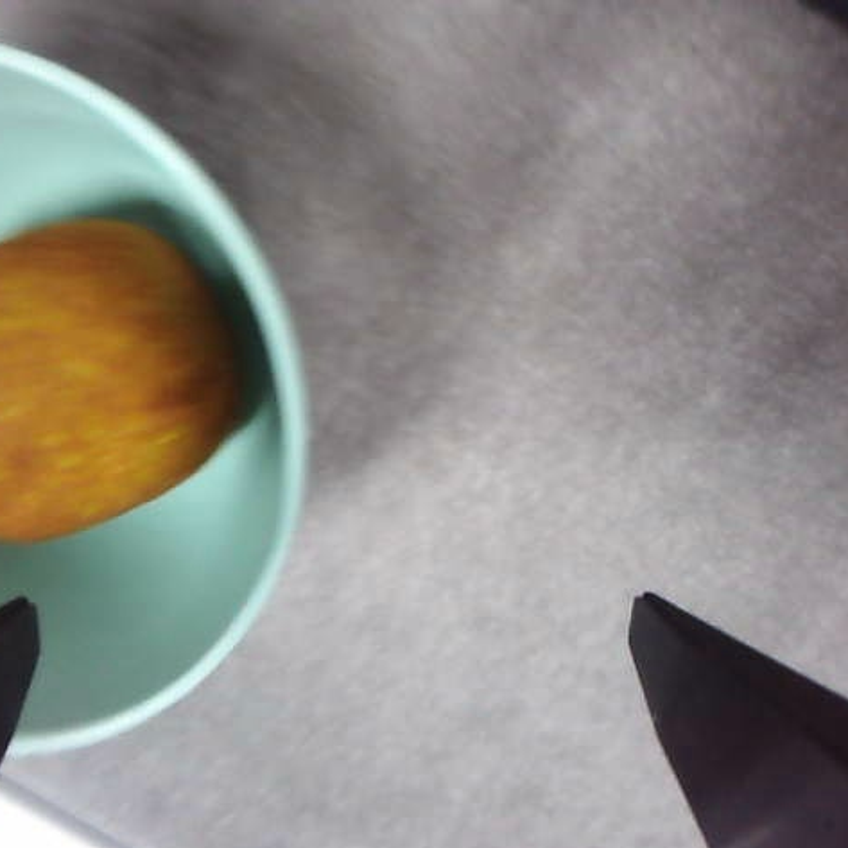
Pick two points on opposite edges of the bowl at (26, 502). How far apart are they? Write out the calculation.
Actual size: about 11.4 cm
Endpoints: (26, 54), (26, 752)
Apparent size = 752 - 54 = 698 px
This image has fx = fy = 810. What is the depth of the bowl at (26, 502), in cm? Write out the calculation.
Distance from the camera = focal length * actual size / apparent size = 810 * 11.4 / 698 = 13.2 cm
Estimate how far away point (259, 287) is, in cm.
11.8
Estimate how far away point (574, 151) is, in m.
0.16
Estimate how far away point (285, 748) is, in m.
0.20
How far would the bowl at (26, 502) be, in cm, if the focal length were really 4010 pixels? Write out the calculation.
Distance from the camera = focal length * actual size / apparent size = 4010 * 11.4 / 698 = 65.5 cm
